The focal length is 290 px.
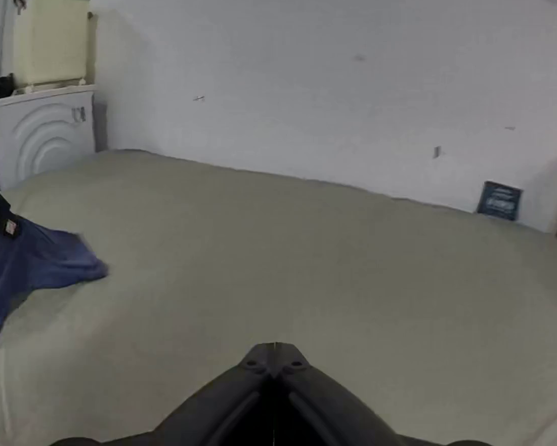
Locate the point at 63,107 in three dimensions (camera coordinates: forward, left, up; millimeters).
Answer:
(1019, 994, 534)

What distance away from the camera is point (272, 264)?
529 mm

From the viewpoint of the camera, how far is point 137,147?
52.35 inches

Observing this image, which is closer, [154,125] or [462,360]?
[462,360]

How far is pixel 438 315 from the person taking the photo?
1.374ft

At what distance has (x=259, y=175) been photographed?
1.062 m

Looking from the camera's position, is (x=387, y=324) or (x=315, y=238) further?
(x=315, y=238)

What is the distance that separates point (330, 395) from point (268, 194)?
0.812 m

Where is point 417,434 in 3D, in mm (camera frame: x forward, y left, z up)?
(240, -155, -235)

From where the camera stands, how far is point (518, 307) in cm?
42.3

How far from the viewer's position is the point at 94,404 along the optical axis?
23.6 cm

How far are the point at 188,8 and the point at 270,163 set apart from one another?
2.578 feet

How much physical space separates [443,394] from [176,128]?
1325 mm

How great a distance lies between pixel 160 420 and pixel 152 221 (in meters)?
0.477

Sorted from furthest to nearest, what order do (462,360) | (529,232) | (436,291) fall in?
(529,232) > (436,291) > (462,360)

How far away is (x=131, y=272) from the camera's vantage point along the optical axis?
455 millimetres

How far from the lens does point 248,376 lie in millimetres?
86

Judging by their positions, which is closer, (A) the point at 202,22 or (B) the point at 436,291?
(B) the point at 436,291

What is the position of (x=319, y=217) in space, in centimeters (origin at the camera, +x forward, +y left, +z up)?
(74.4, -10.7, 1.4)

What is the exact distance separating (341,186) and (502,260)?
61.8cm

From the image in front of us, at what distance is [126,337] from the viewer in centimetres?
33.1

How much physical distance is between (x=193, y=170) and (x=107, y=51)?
3.054 feet

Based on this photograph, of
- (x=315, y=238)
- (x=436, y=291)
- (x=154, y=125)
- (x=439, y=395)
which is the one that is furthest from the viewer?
(x=154, y=125)
